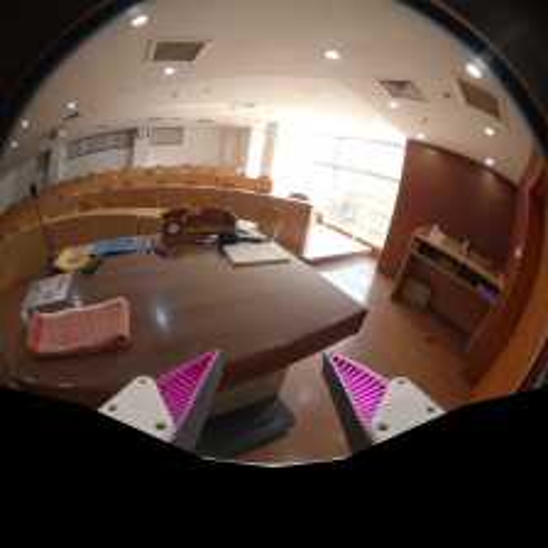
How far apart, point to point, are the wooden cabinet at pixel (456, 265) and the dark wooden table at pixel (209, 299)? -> The 3D distance between the wooden cabinet at pixel (456, 265) and the dark wooden table at pixel (209, 299) comes to 10.8 feet.
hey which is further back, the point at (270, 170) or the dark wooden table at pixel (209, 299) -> Depth comparison of the point at (270, 170) and the dark wooden table at pixel (209, 299): the farther is the point at (270, 170).
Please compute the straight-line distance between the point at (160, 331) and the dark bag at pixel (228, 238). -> The 3D distance between the point at (160, 331) and the dark bag at pixel (228, 238) comes to 2.0 feet.
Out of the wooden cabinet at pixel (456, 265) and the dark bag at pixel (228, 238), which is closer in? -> For the wooden cabinet at pixel (456, 265) versus the dark bag at pixel (228, 238), closer to the camera is the dark bag.
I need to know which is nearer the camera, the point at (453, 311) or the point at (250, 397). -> Comparing the point at (453, 311) and the point at (250, 397), the smaller distance from the camera belongs to the point at (250, 397).
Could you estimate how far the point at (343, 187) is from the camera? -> From the lens, the point at (343, 187) is about 15.4 feet away.
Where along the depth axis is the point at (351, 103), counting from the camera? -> From where the picture was taken, the point at (351, 103) is about 7.0 feet away.
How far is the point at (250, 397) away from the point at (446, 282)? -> The vector from the point at (250, 397) to the point at (446, 282) has a length of 11.1 feet.
